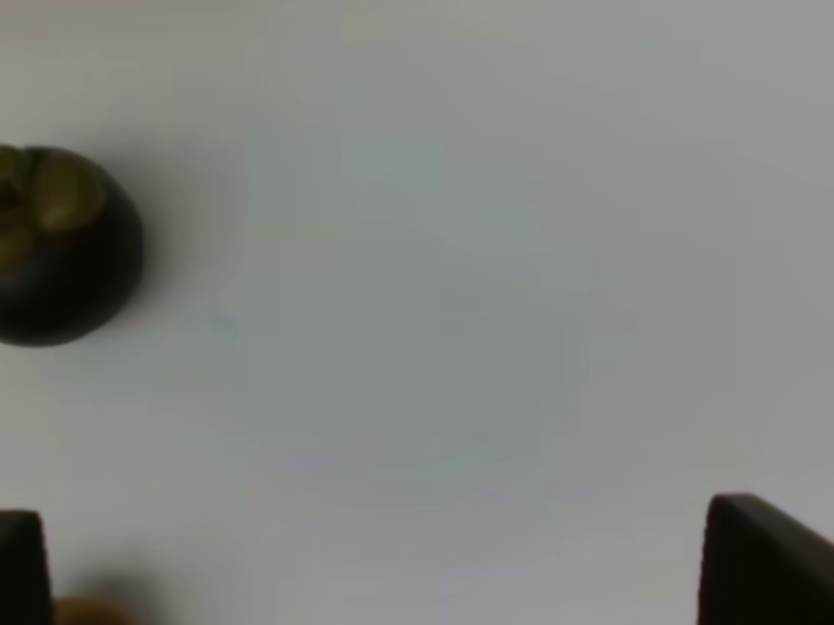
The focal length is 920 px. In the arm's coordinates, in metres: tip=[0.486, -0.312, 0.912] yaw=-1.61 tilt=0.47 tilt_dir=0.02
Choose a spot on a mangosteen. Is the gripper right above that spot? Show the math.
Mangosteen: pixel (31, 241)
Where the gripper would land: (371, 451)
Offset right in the image ≈ -0.094 m
Offset up in the image ≈ 0.062 m
Image right, in the arm's axes = (cos(yaw), sin(yaw)) = (cos(-1.61), sin(-1.61)) = (-0.039, -0.999)
Image up, in the arm's axes = (-sin(yaw), cos(yaw)) = (0.999, -0.039)
Move = offset right × image right + offset up × image up = -0.094 × (-0.039, -0.999) + 0.062 × (0.999, -0.039) = (0.066, 0.091) m
Target = tip + move = (0.486, -0.312) + (0.066, 0.091) = (0.552, -0.221) m
Distance to move = √(0.066² + 0.091²) = 0.112 m
Lined up (within 0.02 m)? 0.112 ≥ 0.02, so no
